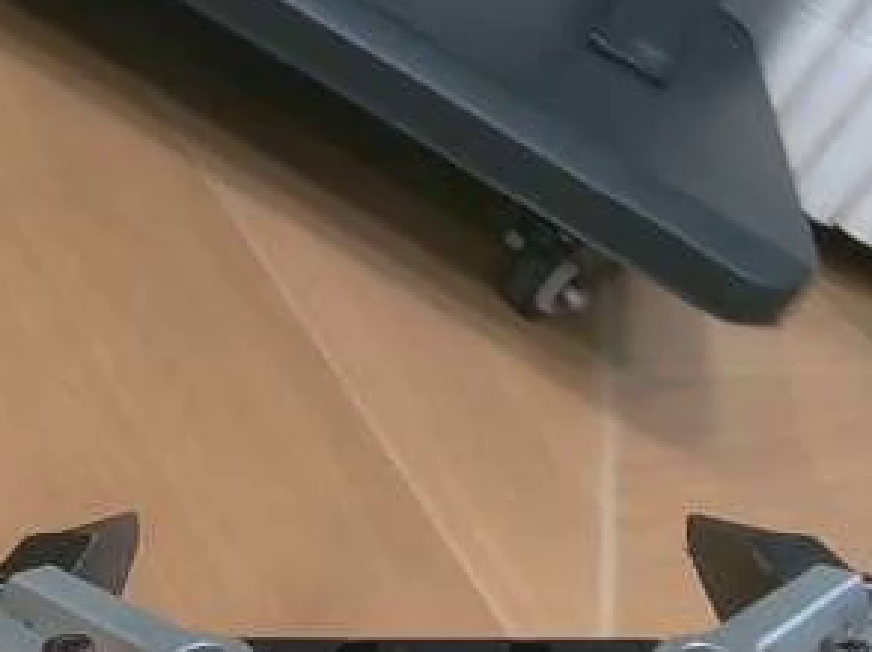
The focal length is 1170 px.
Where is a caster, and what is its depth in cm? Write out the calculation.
Pixel: (546, 278)
Edges: (505, 265), (597, 272)
Size in the image = sqrt((597 - 505)^2 + (272 - 265)^2) = 92 px
Real size ≈ 3.6 cm
Depth = focal length * real size / size in the image = 1170 * 3.6 / 92 = 45.8 cm
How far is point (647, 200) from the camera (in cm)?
39.9
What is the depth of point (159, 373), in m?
0.34
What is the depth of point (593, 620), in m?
0.34
